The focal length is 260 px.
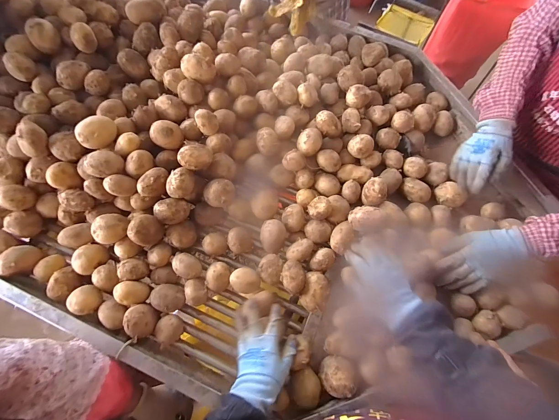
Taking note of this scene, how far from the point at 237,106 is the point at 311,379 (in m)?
0.584

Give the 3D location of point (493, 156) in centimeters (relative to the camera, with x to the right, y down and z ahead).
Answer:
(43.8, -11.0, 53.3)

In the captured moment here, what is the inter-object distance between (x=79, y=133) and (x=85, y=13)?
35.8 cm

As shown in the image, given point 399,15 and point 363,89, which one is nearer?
point 363,89

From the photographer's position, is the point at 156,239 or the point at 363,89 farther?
the point at 363,89

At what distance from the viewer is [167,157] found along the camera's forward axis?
1.852 feet

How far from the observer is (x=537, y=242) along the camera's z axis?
47.6 centimetres

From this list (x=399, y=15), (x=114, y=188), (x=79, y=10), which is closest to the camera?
(x=114, y=188)

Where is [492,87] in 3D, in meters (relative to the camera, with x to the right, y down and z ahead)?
(0.471, -0.272, 0.577)

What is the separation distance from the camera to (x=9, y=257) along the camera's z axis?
505 millimetres

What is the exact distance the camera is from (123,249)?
0.522 meters

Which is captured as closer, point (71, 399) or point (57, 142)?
point (71, 399)

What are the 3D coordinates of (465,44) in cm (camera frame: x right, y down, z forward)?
(87.5, -77.8, 122.5)

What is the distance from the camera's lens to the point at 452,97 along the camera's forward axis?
2.359 ft

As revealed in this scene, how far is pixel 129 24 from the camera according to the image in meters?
0.673

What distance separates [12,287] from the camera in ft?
1.643

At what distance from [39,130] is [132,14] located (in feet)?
1.168

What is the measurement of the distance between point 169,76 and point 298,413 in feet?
2.402

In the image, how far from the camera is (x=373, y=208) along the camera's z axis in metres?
0.531

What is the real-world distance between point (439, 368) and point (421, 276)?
0.226 metres

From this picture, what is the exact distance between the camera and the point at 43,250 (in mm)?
594

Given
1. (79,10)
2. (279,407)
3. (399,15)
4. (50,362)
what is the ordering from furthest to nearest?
1. (399,15)
2. (79,10)
3. (279,407)
4. (50,362)

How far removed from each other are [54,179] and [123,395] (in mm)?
428
